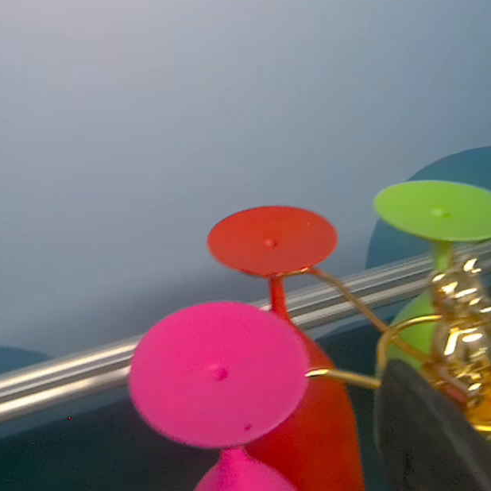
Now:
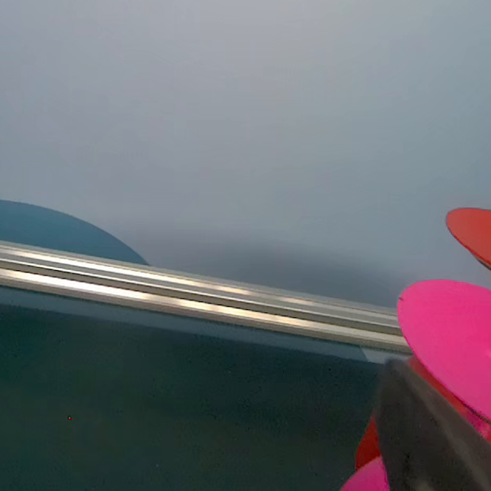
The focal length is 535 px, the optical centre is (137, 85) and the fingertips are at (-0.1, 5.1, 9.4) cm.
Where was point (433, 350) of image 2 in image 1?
[149, 393]
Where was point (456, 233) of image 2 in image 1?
[214, 250]
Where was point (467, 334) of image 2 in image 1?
[189, 359]
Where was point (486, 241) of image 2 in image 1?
[238, 246]
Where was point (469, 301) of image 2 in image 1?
[194, 324]
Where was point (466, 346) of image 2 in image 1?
[186, 371]
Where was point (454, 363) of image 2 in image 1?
[167, 397]
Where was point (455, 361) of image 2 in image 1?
[167, 395]
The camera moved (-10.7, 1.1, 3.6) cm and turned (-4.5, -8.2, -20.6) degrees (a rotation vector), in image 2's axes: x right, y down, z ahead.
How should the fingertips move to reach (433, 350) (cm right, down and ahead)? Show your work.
In image 1: (149, 393)
Lens distortion: small
Without the rotation = (149, 393) rotated by (4.5, 8.2, 20.6) degrees = (125, 339)
Parallax in x = 125 − 433 = -308 px
Pixels from centre = 125 − 137 = -12 px
Depth = (focal length × move right − pixels from centre × move ahead) / parallax = (535 × (-10.7) − (-12) × 3.6) / (-308) = (-5724.5 − (-43.2)) / (-308) = -5681.3 / (-308) = 18.4 cm
Right of the camera ≈ 10.2 cm
Down from the camera ≈ 8.4 cm
From the fingertips = (right, down, depth) − fingertips = (10.2, 8.4, 18.4) − (-0.1, 5.1, 9.4) = (10.3, 3.3, 9.0) cm
Would the fingertips close on that exact spot? no
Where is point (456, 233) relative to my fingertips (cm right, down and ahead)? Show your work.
In image 1: (214, 250)
Lens distortion: small
Without the rotation = (214, 250) rotated by (4.5, 8.2, 20.6) degrees = (233, 239)
Parallax in x = 233 − 456 = -223 px
Pixels from centre = 233 − 137 = 96 px
Depth = (focal length × move right − pixels from centre × move ahead) / parallax = (535 × (-10.7) − 96 × 3.6) / (-223) = (-5724.5 − 345.6) / (-223) = -6070.1 / (-223) = 27.2 cm
Right of the camera ≈ 16.2 cm
Down from the camera ≈ 7.0 cm
From the fingertips = (right, down, depth) − fingertips = (16.2, 7.0, 27.2) − (-0.1, 5.1, 9.4) = (16.3, 1.9, 17.8) cm
Would the fingertips close on that exact spot? no
